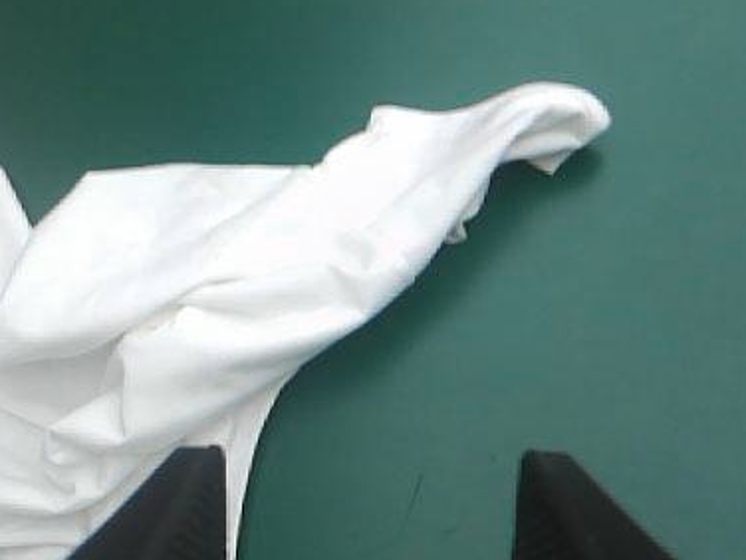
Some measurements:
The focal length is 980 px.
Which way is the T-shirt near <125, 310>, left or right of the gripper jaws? left
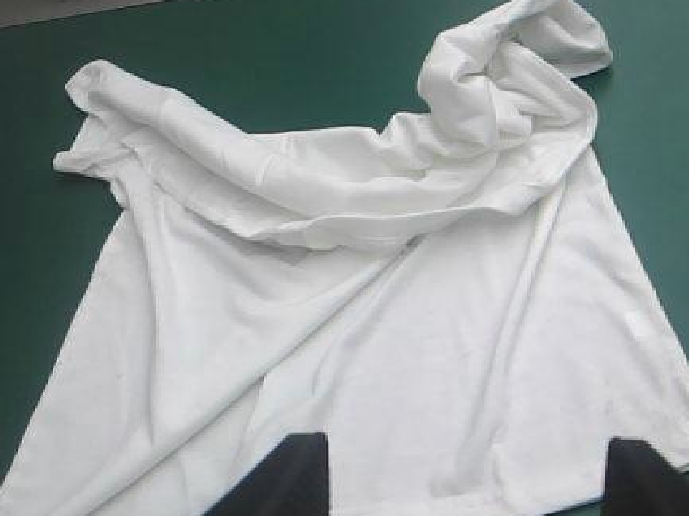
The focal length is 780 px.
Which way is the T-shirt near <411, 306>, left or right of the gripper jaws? left
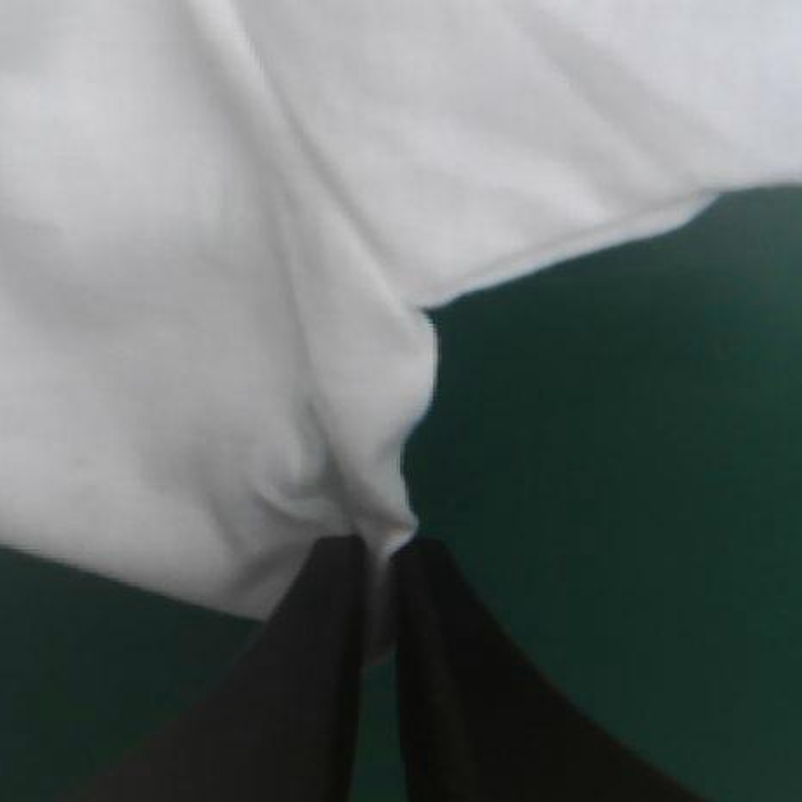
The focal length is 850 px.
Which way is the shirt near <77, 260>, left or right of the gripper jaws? left
